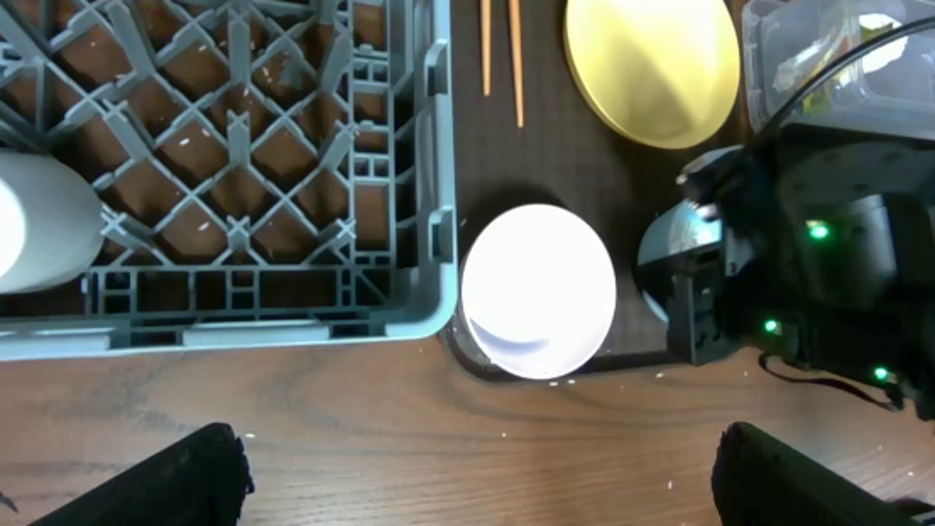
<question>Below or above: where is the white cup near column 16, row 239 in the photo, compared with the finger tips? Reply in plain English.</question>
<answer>The white cup near column 16, row 239 appears above the finger tips in the photo.</answer>
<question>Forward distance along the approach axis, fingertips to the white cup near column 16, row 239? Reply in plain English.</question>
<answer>The forward distance from the fingertips along the approach axis to the white cup near column 16, row 239 is 0.136 m.</answer>
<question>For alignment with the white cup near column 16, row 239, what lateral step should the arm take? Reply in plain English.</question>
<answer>The off-center distance of the white cup near column 16, row 239 from the gripper centerline is 0.190 m left.</answer>
